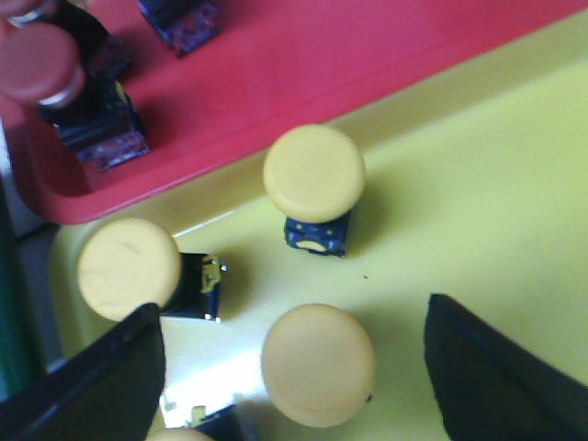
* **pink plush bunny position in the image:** not in frame
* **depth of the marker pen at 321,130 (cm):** not in frame
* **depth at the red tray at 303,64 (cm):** 27.0
